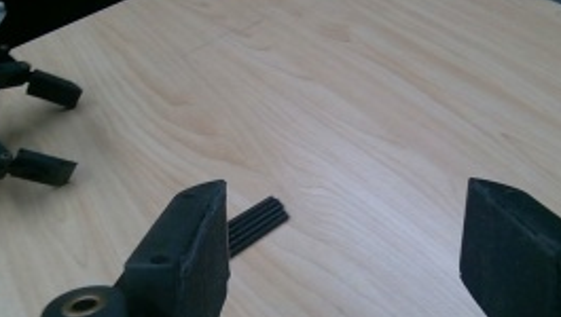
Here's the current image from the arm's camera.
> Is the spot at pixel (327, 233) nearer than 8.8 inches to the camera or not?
no
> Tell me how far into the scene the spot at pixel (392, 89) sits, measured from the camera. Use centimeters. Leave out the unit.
38.4
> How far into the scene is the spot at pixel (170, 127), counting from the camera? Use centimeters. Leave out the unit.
39.0
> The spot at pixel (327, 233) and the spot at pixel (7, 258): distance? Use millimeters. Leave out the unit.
220
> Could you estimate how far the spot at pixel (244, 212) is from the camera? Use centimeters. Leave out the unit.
31.6
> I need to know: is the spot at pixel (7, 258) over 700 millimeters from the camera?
no
